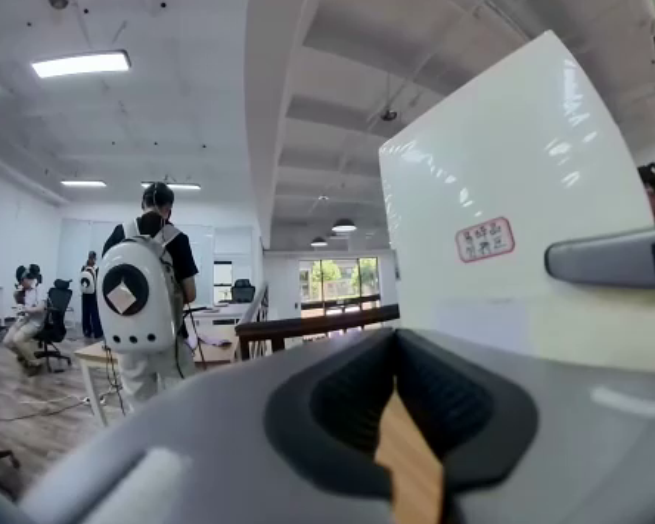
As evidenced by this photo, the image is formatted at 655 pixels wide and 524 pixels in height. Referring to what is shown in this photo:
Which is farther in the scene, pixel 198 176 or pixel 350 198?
pixel 350 198

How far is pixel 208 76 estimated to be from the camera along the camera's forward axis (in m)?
2.273

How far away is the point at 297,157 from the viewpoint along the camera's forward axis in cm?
444.6

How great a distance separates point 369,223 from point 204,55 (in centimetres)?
580.8

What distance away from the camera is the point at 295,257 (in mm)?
6878

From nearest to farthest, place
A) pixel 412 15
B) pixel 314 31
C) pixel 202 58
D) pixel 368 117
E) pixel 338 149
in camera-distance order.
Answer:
1. pixel 412 15
2. pixel 314 31
3. pixel 202 58
4. pixel 368 117
5. pixel 338 149

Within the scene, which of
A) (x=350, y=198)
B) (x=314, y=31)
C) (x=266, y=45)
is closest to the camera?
(x=266, y=45)

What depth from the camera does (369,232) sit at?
688.6 cm

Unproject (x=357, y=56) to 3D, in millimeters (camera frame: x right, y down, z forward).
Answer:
(207, -2290, 1864)

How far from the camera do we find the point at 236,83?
243.9 cm

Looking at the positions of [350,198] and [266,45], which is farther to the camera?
[350,198]

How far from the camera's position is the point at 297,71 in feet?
7.550

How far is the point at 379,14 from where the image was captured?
1344 millimetres

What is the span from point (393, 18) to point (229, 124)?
3001mm

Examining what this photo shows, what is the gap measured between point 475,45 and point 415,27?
0.812 m

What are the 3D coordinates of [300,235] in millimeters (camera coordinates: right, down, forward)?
(-831, -781, 6802)

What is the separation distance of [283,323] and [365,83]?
3.115 metres

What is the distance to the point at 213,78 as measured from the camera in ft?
7.630

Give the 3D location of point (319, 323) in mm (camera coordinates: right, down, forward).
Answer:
(-44, 301, 1110)

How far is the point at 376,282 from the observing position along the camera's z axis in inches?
291.30

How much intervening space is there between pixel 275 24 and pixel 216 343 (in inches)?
70.74

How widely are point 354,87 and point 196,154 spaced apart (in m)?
3.440

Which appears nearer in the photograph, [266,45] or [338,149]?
[266,45]
